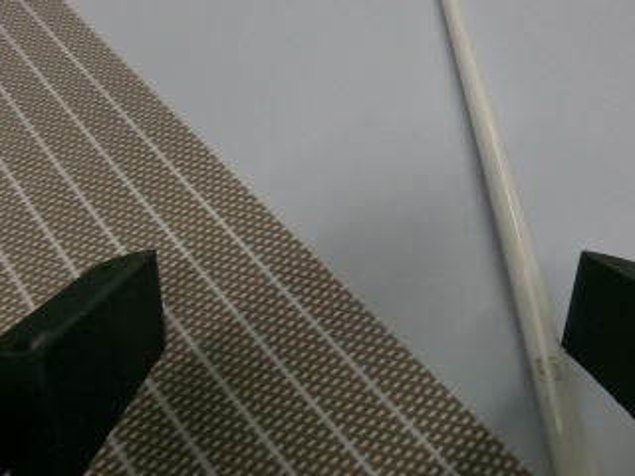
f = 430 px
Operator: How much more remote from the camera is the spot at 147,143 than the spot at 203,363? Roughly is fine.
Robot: About 3cm
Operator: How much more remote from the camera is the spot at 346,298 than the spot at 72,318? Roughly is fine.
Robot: About 5cm
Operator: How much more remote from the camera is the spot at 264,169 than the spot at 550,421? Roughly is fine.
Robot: About 4cm
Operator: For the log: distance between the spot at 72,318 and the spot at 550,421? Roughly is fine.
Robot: About 10cm
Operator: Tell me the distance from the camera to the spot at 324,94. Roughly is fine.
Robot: About 15cm
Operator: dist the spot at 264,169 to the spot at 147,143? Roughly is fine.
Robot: About 4cm
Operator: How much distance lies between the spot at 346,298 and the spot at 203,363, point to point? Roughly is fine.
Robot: About 4cm
